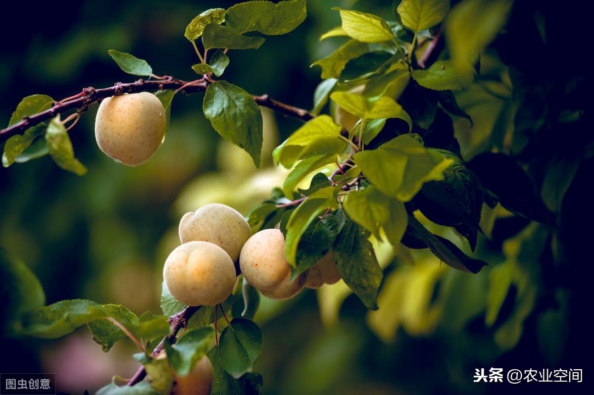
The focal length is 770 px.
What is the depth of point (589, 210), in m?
0.573
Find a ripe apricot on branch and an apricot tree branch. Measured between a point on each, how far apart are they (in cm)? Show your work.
Ripe apricot on branch: at (130, 127), depth ≈ 46.7 cm
Apricot tree branch: at (170, 338), depth ≈ 46.0 cm
Offset in the image plane ≈ 12.9 cm
Depth offset = 46.7 - 46.0 = 0.7 cm
Total distance = sqrt(offset in the image plane^2 + depth offset^2) = sqrt(12.9^2 + 0.7^2) = 12.9 cm
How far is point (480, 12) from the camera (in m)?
0.373
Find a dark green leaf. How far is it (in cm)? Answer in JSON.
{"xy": [357, 263], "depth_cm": 46.8}
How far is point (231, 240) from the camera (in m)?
0.497
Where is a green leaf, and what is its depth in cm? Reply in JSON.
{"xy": [454, 198], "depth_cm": 46.3}
